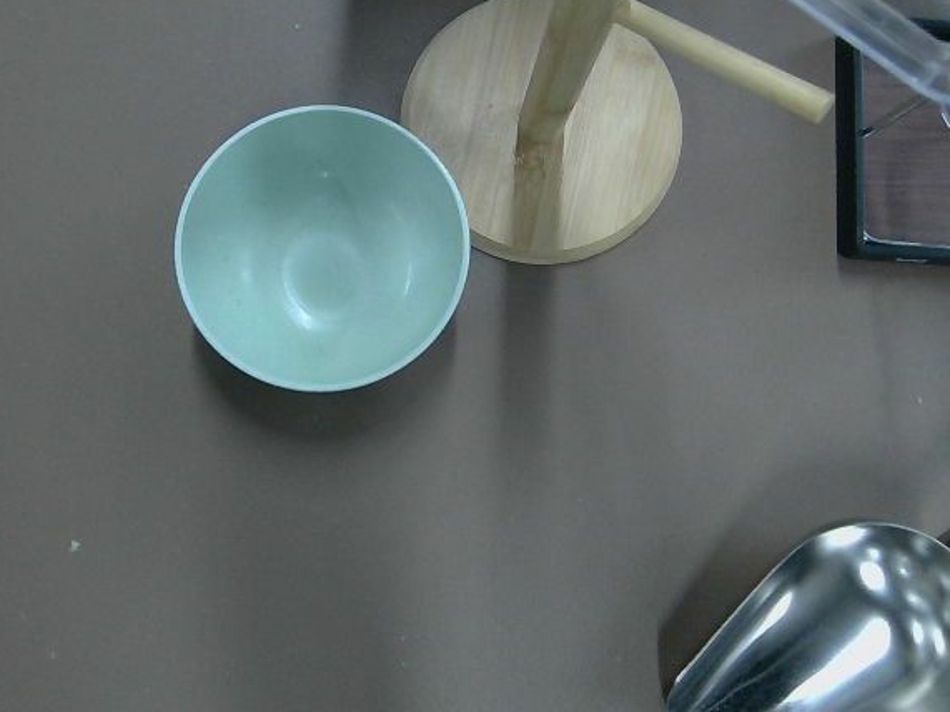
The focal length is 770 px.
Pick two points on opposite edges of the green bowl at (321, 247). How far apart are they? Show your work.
Physical span ≈ 13.3 cm
Opposite edges: (175, 248), (470, 248)
Span in the image = 470 - 175 = 295 px
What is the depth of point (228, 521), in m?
0.384
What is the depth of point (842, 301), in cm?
40.0
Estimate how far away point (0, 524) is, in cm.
38.4
